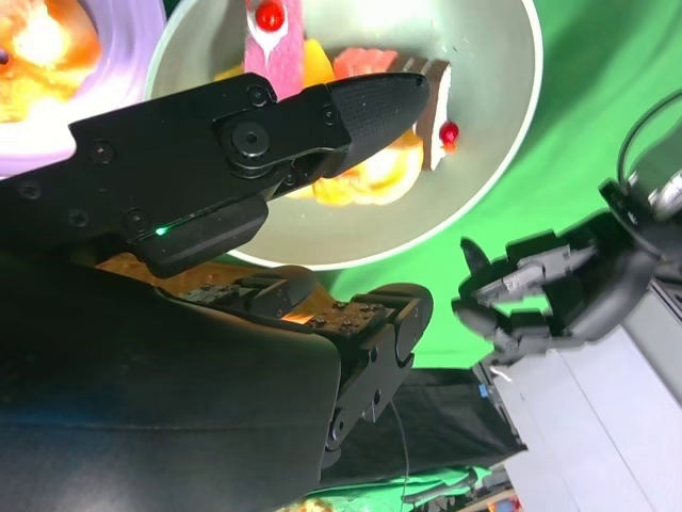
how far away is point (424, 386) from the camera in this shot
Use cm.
109.2

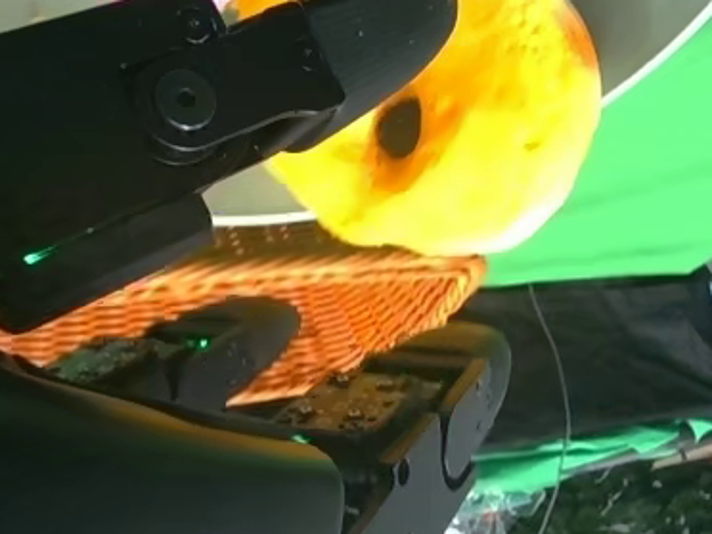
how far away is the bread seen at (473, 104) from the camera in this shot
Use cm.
19.2

